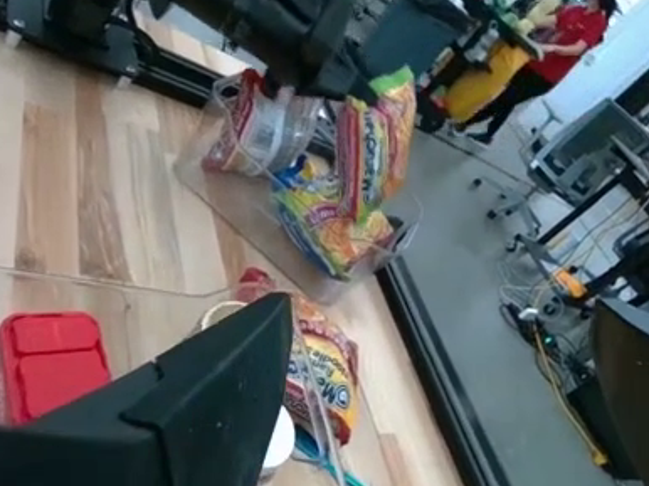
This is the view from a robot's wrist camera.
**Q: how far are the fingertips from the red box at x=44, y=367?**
The red box at x=44, y=367 lies roughly 25.2 cm from the fingertips.

